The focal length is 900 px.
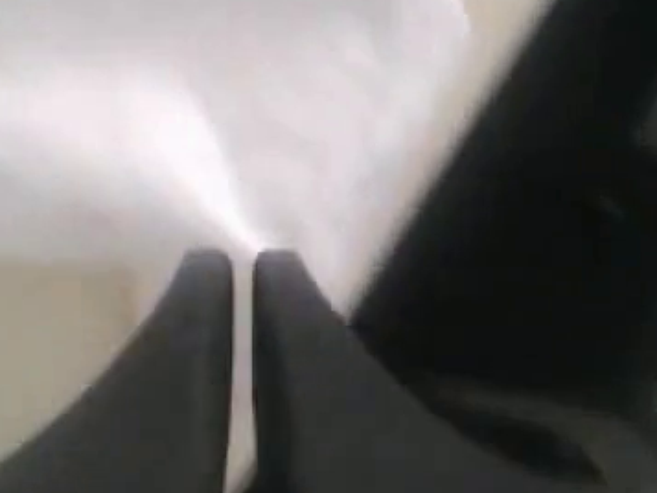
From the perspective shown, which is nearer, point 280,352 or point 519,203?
point 280,352

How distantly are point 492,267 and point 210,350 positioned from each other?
174mm

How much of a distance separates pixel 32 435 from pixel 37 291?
0.030 meters

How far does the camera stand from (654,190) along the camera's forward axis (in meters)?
0.288

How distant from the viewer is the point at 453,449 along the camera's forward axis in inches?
3.10

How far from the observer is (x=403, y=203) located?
225 millimetres

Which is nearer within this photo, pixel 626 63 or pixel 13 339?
pixel 13 339

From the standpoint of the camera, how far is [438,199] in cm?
23.6

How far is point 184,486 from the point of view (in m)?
0.068

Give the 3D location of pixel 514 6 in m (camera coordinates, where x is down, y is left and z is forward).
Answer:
(-0.062, -0.048, 0.233)

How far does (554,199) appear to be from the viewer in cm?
26.6

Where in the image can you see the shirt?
[39, 13]

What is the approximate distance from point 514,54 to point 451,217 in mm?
46

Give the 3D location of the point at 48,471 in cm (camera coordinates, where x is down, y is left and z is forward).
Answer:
(1.7, 2.1, 6.8)

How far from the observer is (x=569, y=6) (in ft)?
0.812

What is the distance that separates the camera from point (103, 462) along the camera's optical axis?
71 millimetres

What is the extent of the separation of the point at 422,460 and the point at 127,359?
31 mm
